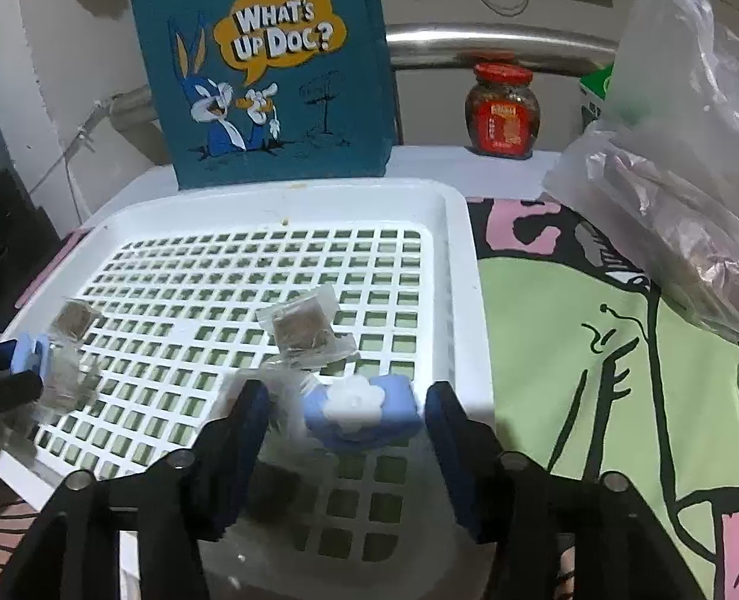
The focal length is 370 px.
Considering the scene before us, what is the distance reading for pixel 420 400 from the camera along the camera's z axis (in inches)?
5.87

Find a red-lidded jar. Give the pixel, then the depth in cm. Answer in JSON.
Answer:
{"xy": [502, 111], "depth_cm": 32.0}

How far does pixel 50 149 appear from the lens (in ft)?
1.09

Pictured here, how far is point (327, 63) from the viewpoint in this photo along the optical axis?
0.955 feet

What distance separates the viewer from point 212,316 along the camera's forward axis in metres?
0.20

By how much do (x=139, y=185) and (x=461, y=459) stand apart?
543mm

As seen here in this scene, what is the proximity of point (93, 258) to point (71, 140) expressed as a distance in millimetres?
270

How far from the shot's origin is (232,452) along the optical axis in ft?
0.26

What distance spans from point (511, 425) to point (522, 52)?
398 millimetres

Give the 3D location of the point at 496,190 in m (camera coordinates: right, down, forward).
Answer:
(0.116, -0.098, 0.306)

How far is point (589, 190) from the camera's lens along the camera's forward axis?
0.733ft

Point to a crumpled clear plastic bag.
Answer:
(712,163)

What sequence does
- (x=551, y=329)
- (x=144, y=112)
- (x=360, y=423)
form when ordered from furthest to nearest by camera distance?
(x=144, y=112) → (x=551, y=329) → (x=360, y=423)

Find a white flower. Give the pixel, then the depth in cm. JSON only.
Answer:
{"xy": [361, 410], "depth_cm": 11.2}

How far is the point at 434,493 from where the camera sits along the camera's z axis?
11.9 cm

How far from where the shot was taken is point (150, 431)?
0.470 ft

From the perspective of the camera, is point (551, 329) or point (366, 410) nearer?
point (366, 410)

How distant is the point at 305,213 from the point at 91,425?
20.1 cm

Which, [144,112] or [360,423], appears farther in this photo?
[144,112]

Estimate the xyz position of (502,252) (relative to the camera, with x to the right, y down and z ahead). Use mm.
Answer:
(88, -31, 231)

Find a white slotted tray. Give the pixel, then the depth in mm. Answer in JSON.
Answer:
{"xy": [462, 264], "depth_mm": 175}
